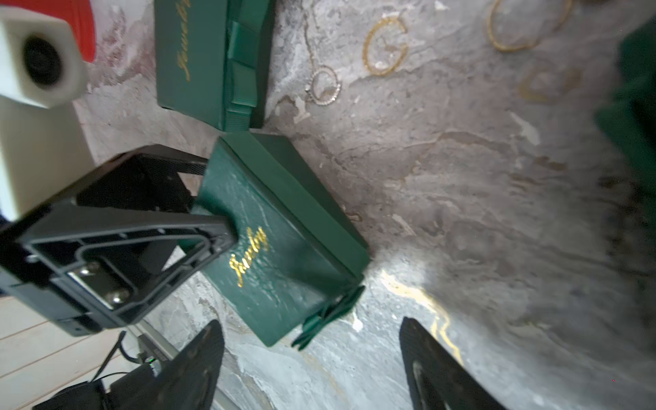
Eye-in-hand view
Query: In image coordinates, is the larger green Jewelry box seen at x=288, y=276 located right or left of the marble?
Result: Left
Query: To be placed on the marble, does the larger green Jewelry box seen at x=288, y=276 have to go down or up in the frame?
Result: Up
